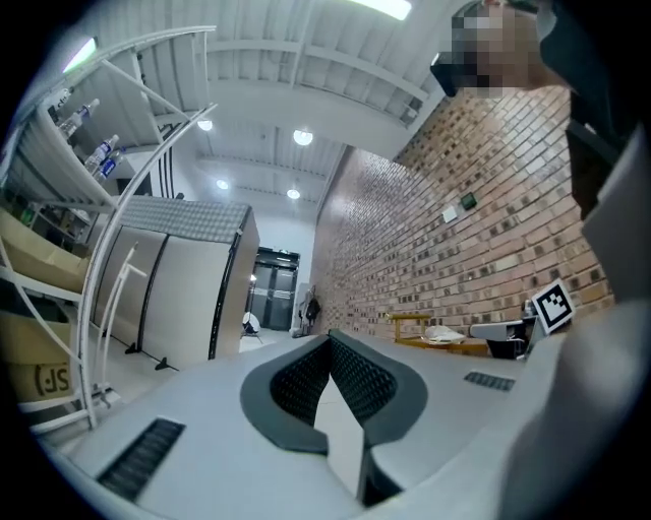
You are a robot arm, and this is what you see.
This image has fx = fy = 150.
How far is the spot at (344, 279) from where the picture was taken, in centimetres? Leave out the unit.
254.2
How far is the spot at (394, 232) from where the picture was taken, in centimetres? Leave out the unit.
146.0
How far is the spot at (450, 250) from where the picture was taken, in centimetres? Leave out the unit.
83.3
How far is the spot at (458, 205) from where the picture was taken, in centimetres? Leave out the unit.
79.2
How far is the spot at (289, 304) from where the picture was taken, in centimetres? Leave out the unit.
584.3
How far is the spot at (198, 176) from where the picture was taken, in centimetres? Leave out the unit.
487.4
